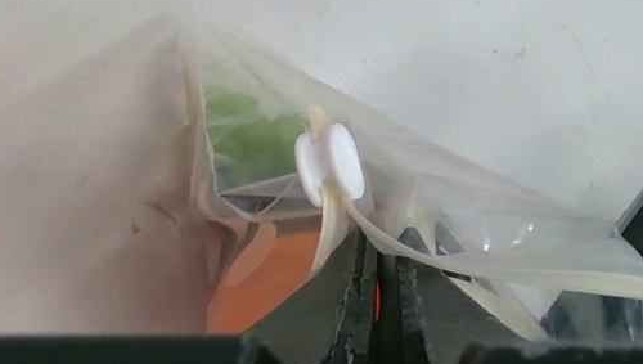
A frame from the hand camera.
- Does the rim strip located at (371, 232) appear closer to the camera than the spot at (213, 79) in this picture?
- yes
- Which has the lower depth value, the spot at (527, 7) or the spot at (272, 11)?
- the spot at (272, 11)
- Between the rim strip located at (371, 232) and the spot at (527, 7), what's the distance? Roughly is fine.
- 38cm
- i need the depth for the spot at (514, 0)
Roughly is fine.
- 43cm
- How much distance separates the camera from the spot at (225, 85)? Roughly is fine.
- 33cm
